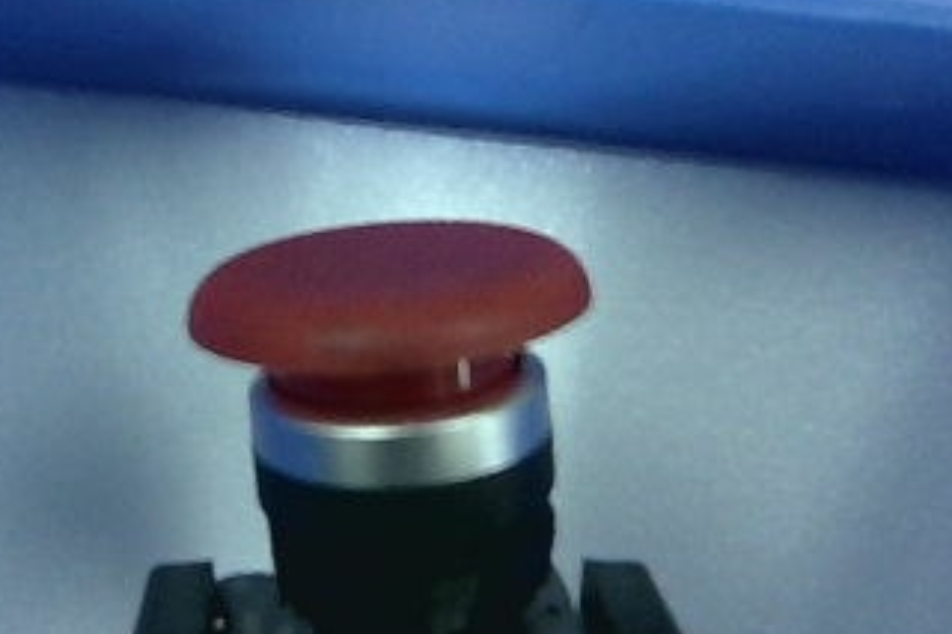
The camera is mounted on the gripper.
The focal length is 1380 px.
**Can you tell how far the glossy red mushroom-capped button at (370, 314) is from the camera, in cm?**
Approximately 12.8 centimeters.

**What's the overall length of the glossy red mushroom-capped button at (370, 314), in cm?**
That's around 3.7 centimeters.

